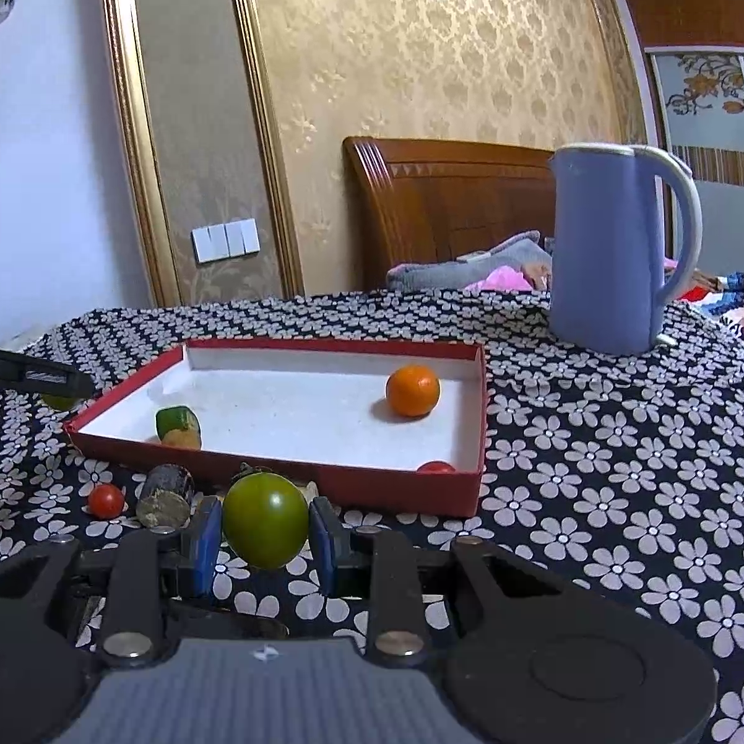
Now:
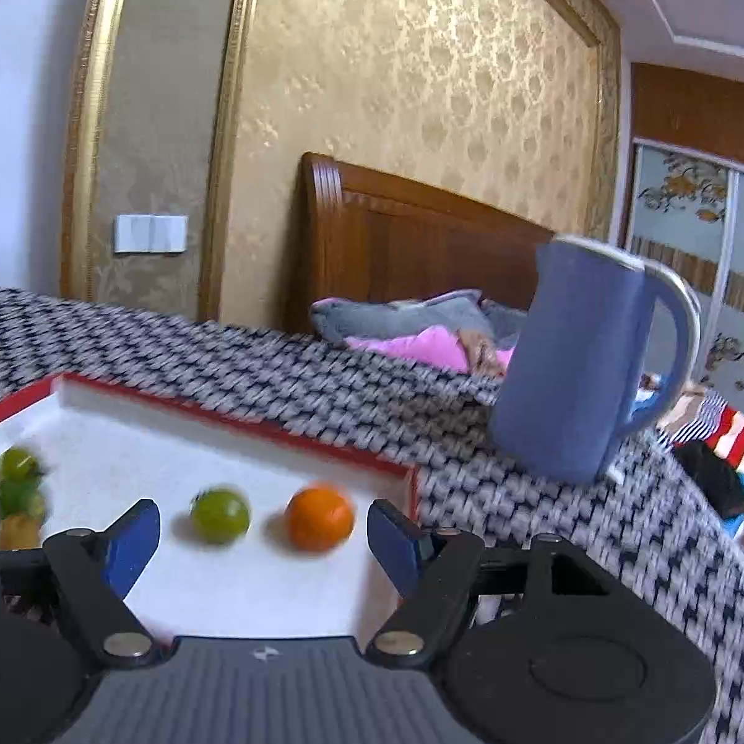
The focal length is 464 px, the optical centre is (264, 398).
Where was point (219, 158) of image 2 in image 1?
[269, 160]
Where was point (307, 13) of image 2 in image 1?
[306, 11]
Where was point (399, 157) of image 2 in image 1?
[432, 122]
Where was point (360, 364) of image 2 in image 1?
[433, 300]
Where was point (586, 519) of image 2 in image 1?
[643, 373]
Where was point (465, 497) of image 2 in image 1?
[533, 371]
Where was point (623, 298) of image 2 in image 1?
[625, 183]
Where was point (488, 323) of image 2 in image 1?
[553, 258]
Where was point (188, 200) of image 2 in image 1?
[252, 203]
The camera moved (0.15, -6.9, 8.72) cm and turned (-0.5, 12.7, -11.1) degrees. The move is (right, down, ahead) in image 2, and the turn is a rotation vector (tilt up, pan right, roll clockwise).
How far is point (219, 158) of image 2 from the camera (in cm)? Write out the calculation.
In image 1: (269, 160)
Lens distortion: too large to triangulate
Depth by eye ≈ 101.3 cm
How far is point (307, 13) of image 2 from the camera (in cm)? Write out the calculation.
In image 1: (306, 11)
Lens distortion: too large to triangulate
Depth by eye ≈ 96.9 cm
